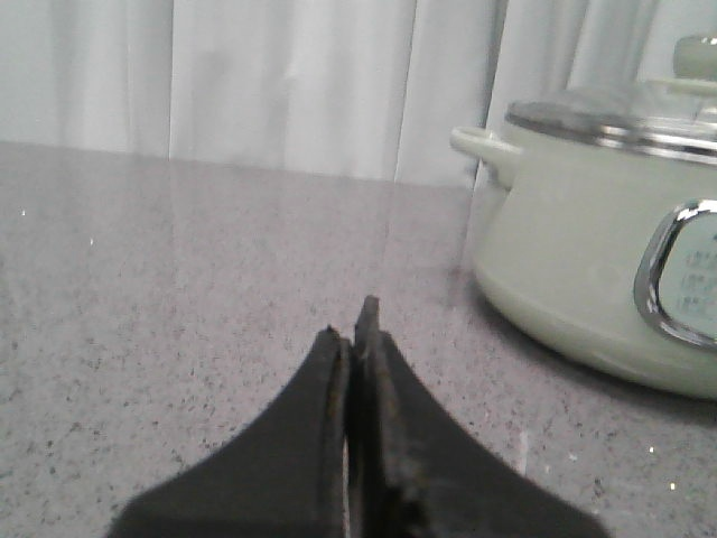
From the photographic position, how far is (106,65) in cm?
73.0

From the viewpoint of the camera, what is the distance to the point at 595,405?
0.296 meters

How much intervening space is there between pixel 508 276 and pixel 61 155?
65.6cm

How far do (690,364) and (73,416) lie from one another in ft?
0.991

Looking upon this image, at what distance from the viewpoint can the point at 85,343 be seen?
0.310 m

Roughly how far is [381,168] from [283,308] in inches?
17.64

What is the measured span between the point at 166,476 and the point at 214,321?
0.134 metres

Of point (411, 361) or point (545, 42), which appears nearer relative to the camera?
point (411, 361)

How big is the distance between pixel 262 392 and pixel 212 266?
175 mm

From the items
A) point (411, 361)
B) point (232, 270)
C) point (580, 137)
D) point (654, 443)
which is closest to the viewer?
point (654, 443)

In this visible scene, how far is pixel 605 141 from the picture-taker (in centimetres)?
28.9

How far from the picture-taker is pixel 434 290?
0.424 metres

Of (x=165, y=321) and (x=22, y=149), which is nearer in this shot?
(x=165, y=321)

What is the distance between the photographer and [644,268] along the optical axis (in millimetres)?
281

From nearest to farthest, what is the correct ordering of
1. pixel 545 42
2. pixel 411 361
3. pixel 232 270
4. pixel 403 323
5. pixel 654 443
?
pixel 654 443
pixel 411 361
pixel 403 323
pixel 232 270
pixel 545 42

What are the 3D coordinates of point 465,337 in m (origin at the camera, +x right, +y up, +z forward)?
(0.068, -0.061, 0.355)

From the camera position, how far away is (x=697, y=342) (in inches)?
10.91

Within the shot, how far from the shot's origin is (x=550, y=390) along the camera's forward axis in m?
0.306

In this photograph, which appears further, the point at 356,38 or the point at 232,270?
the point at 356,38

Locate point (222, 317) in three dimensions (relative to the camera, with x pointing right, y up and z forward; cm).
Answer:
(-8.8, -4.7, 35.3)

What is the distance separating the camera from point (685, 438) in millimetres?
276

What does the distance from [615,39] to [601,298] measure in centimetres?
55.5

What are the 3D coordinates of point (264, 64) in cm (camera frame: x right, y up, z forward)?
(-12.6, 23.9, 73.3)
